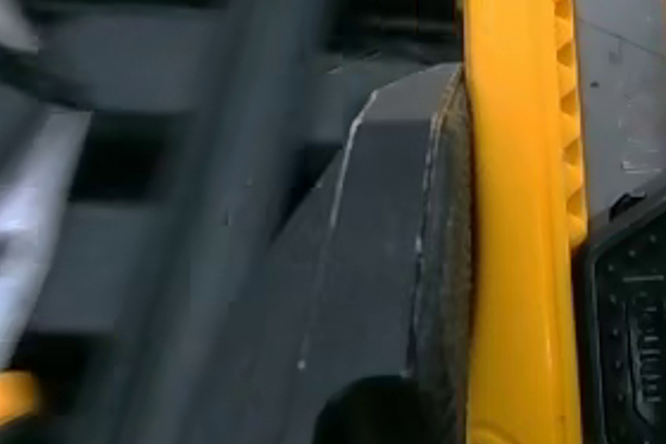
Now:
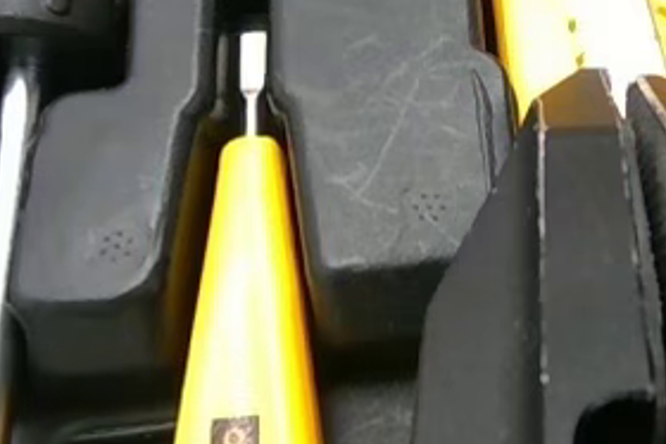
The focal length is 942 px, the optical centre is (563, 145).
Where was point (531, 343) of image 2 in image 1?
on the gripper
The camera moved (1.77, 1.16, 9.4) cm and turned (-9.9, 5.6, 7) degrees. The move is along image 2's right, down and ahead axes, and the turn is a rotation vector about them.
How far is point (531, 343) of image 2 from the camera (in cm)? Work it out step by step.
Match in image 1: it moves with the camera, so can't triangulate
Depth ≈ 6.0 cm
